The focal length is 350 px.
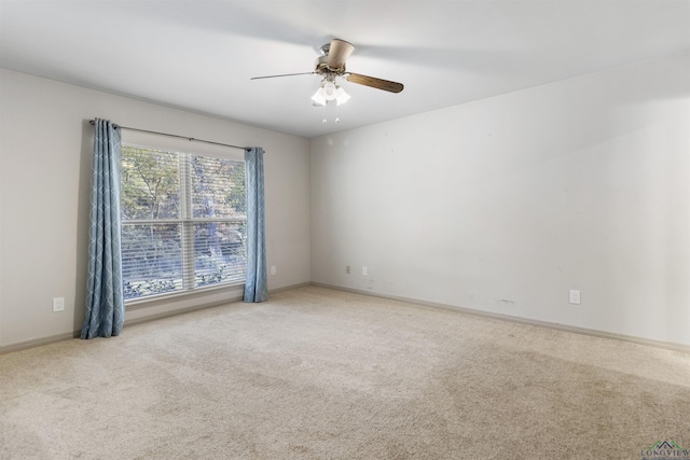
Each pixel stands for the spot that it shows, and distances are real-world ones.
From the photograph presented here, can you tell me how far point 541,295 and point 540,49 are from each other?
7.49ft

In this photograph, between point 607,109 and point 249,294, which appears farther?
point 249,294

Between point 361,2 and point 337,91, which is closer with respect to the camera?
point 361,2

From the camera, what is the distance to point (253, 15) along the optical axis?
7.39ft

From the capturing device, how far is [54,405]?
7.02 ft

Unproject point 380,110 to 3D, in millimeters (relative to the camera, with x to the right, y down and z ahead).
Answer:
(422, -1443, 4262)

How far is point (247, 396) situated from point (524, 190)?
127 inches

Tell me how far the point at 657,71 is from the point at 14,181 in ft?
18.1

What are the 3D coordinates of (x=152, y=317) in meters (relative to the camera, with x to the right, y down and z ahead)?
(-2.14, 0.97, 3.93)

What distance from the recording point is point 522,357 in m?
2.81

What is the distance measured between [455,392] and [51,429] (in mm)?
2310

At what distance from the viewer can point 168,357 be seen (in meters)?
2.88

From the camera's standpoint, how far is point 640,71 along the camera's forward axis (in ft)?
9.91

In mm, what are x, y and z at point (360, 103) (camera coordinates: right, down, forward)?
(177, -1430, 4008)

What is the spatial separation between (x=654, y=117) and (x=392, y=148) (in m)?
2.64

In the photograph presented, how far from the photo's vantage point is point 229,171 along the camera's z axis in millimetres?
4684

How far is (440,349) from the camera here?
2.99 metres

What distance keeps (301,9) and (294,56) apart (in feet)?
2.13

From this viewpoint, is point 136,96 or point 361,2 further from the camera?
point 136,96

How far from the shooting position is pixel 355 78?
2625mm

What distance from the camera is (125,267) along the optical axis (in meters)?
3.73

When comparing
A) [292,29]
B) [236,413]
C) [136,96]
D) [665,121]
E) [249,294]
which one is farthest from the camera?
[249,294]

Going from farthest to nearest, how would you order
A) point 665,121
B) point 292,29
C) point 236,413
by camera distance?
point 665,121
point 292,29
point 236,413
